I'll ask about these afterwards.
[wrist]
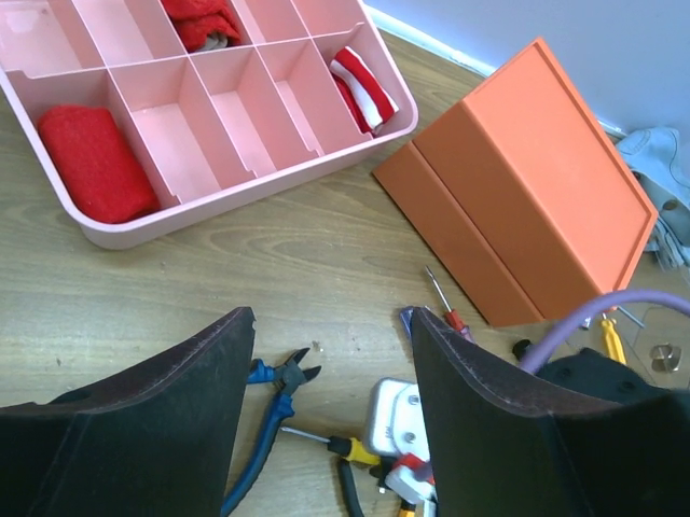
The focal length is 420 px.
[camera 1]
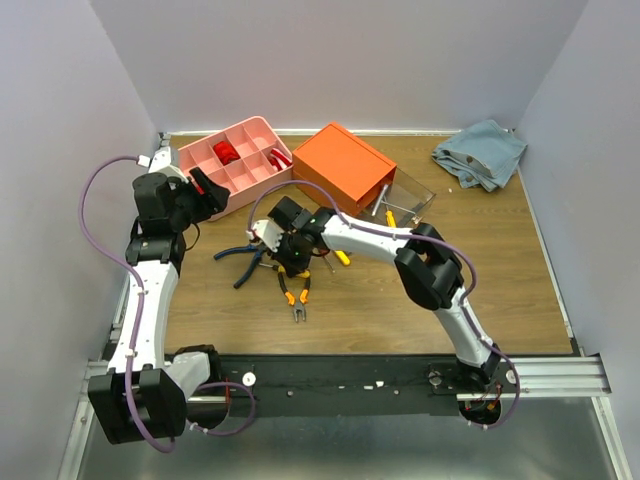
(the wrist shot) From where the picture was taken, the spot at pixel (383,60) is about 0.406m away.
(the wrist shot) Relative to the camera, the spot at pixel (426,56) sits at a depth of 0.558m.
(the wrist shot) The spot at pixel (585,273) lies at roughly 0.366m from the camera.
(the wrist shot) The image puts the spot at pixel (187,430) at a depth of 0.089m.
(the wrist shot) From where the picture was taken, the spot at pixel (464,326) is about 0.459m away.
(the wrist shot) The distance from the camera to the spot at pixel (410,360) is 0.434m.
